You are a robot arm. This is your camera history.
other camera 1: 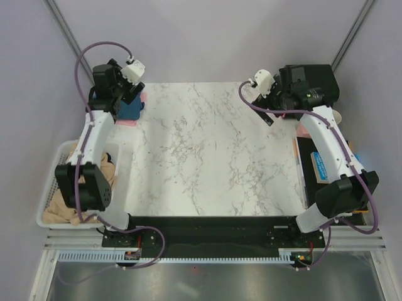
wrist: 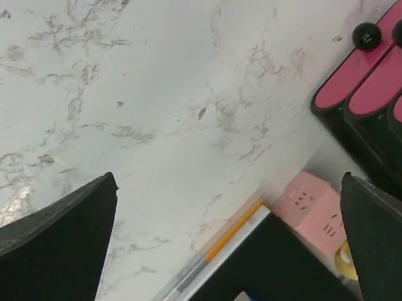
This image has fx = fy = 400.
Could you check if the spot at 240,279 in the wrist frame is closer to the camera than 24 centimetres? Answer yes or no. no
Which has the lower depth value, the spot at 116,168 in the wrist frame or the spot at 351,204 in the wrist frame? The spot at 351,204 in the wrist frame is in front.
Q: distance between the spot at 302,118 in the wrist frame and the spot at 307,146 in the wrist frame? Looks like 3.3 centimetres.
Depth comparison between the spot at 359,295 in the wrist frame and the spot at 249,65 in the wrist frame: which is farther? The spot at 359,295 in the wrist frame, it's more distant.
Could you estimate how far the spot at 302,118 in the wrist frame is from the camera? About 43.7 centimetres from the camera.
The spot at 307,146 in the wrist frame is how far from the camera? The spot at 307,146 in the wrist frame sits about 44.6 centimetres away.
